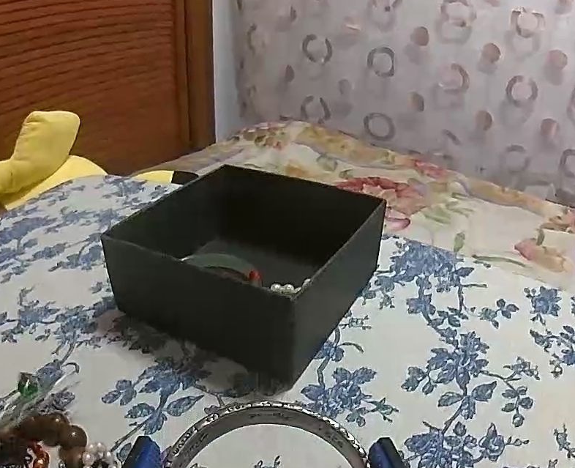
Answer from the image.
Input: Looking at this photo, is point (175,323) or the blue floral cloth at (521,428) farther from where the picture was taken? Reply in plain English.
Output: I'd go with point (175,323).
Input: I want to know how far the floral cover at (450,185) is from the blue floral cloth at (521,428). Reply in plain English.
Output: Around 116.9 centimetres, point to point.
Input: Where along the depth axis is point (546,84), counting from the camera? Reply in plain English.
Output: It's roughly 168.4 centimetres from the lens.
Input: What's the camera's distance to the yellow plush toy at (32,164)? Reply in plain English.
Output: Looks like 65.5 centimetres.
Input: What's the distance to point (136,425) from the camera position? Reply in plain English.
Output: That's 19.4 centimetres.
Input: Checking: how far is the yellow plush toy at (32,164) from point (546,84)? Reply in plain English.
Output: The distance is about 193.5 centimetres.
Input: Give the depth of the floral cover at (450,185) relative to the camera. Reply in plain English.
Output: The depth is 127.9 centimetres.
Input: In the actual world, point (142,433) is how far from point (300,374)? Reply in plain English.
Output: Around 8.7 centimetres.
